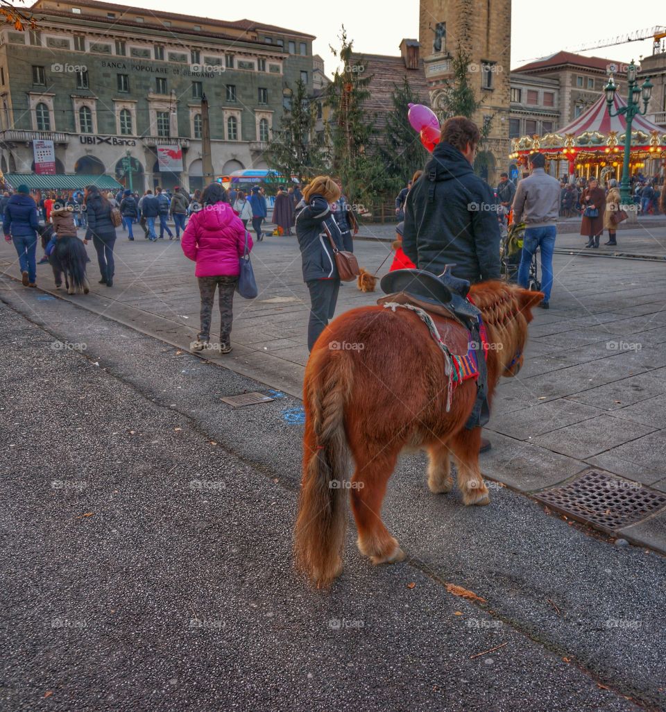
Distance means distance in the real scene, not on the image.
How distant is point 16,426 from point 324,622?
3584 mm

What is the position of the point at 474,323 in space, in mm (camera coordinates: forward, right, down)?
(3385, 733, -167)

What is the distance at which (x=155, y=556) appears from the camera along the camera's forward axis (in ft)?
10.8

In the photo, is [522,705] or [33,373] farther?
[33,373]

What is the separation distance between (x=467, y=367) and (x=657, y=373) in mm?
3812

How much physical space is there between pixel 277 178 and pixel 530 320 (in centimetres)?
2850

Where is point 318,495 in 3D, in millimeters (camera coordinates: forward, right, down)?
(2742, -60, 588)

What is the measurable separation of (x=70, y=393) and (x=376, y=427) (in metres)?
4.19

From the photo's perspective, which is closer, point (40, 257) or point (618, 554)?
point (618, 554)

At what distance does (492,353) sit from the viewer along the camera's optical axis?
359cm

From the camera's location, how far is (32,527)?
11.8 feet

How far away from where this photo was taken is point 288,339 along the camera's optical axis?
8.06 meters

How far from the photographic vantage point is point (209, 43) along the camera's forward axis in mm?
64500

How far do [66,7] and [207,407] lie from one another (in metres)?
70.3

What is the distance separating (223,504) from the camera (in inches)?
151

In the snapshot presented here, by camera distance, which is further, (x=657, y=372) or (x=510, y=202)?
(x=510, y=202)

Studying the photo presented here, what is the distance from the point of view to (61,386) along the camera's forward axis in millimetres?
6340

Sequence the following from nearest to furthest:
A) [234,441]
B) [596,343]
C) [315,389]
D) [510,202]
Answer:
1. [315,389]
2. [234,441]
3. [596,343]
4. [510,202]

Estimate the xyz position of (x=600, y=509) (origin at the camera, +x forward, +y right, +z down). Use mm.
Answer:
(3643, 1494, 858)

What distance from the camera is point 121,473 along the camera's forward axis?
4.30m

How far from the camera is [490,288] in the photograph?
145 inches

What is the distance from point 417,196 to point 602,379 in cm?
284

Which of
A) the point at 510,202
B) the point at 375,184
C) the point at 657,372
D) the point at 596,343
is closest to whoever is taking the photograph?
the point at 657,372
